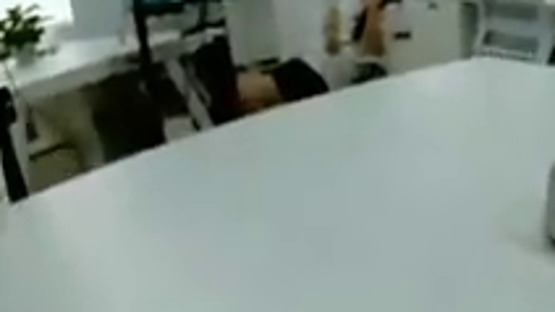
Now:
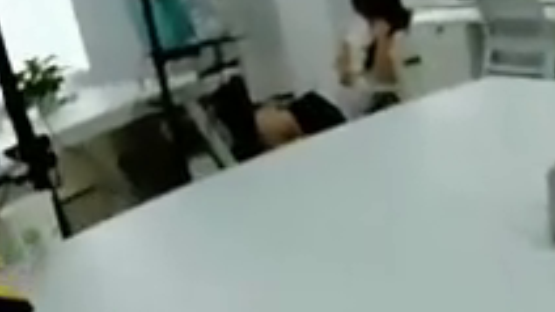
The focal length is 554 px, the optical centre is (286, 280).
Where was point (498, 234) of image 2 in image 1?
[487, 233]
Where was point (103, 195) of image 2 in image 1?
[74, 152]
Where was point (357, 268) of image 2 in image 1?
[325, 261]
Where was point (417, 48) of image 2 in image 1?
[408, 22]
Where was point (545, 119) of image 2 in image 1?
[535, 107]
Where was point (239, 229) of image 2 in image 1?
[200, 204]
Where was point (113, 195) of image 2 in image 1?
[85, 153]
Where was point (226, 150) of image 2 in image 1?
[203, 112]
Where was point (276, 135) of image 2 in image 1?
[256, 99]
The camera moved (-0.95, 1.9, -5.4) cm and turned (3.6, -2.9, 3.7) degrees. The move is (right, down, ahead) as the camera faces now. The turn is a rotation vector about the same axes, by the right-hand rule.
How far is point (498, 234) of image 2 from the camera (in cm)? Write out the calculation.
In image 1: (487, 233)
Lens distortion: too large to triangulate
Depth ≈ 47.2 cm
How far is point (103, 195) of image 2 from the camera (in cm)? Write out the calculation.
In image 1: (74, 152)
Lens distortion: too large to triangulate
Depth ≈ 310.7 cm
